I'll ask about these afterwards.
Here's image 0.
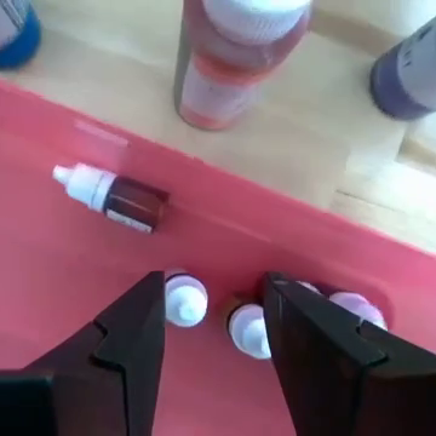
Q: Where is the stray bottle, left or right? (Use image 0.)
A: left
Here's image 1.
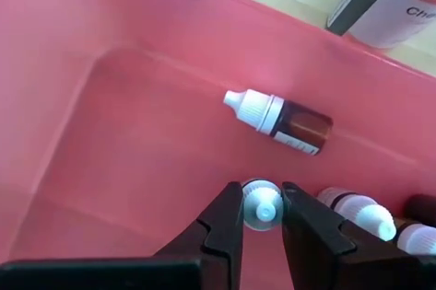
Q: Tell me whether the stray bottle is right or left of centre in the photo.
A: right
